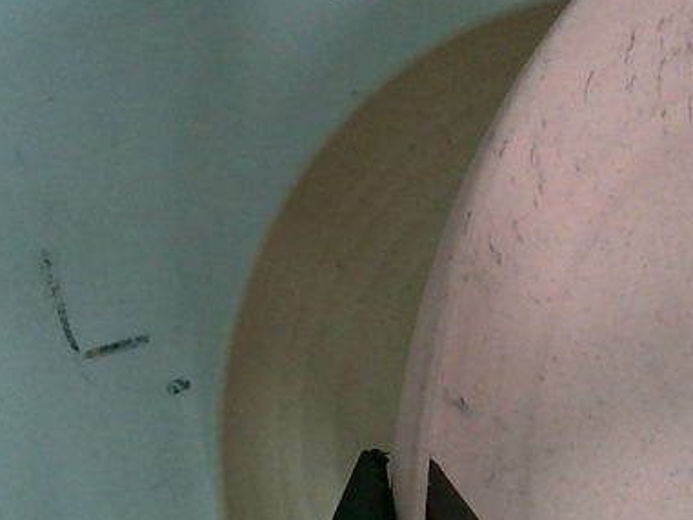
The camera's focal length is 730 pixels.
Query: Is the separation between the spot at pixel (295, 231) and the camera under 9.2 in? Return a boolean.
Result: True
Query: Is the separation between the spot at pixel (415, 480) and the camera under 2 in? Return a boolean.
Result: False
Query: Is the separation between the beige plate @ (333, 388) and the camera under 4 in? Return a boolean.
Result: False
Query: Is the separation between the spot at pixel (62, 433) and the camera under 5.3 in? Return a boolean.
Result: False
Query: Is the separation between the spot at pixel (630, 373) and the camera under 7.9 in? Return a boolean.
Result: True
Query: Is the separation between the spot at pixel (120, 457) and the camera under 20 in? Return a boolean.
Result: True
